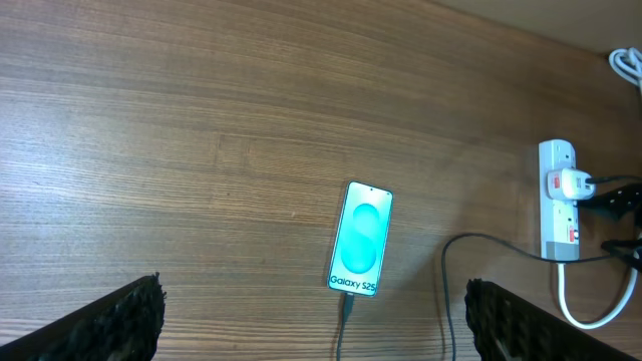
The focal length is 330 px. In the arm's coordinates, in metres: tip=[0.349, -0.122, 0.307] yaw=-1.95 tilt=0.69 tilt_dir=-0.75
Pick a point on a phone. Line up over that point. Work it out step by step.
Phone: pixel (366, 212)
Spot straight below the gripper: (245, 253)
Gap right in the picture ≈ 0.159 m
Gap up in the picture ≈ 0.056 m
Picture right, in the arm's axes = (cos(yaw), sin(yaw)) = (cos(-1.95), sin(-1.95)) = (-0.370, -0.929)
Picture up, in the arm's axes = (-sin(yaw), cos(yaw)) = (0.929, -0.370)
Move = gap right × picture right + gap up × picture up = 0.159 × (-0.370, -0.929) + 0.056 × (0.929, -0.370) = (-0.007, -0.168) m
New position = tip + move = (0.349, -0.122) + (-0.007, -0.168) = (0.342, -0.290) m
Length of the move = √((-0.007)² + (-0.168)²) = 0.168 m
Lined up to begin with (within 0.02 m)? 0.168 ≥ 0.02, so no
